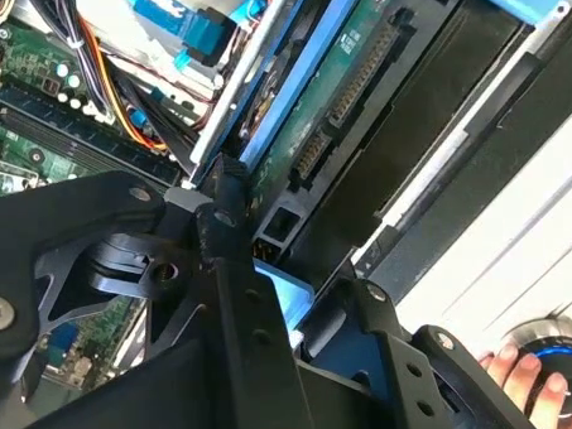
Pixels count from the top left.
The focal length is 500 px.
Input: Work out how far the point at (354, 202) is from the camera's viewpoint. Give it in m. Just the number.
Output: 0.128
Input: Please report the distance between the lens and the point at (529, 97). Give it in m. Just the number.
Output: 0.175
Input: Depth estimate for the point at (133, 427), please. Give it in m. Just the number.
Output: 0.065
Input: Could you estimate how far the point at (519, 205) is from the camera, in m? Just the number.
Output: 0.389
Input: How far apart are the point at (354, 202) and the point at (91, 346) in real space, point to point, in m? Just the number.
Output: 0.378
Input: So how far away from us is the point at (570, 160) in this picture, in m? Just the number.
Output: 0.372
